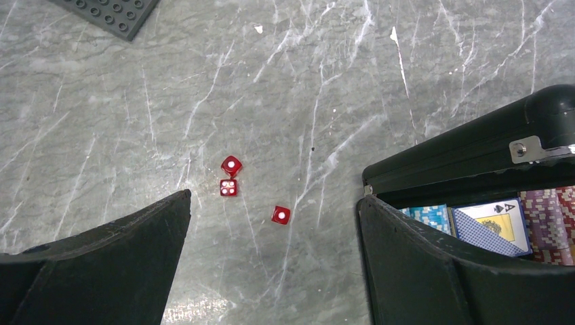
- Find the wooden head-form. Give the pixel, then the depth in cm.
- I can't spot any wooden head-form.
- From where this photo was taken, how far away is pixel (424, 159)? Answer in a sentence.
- I'd estimate 19.7 cm.
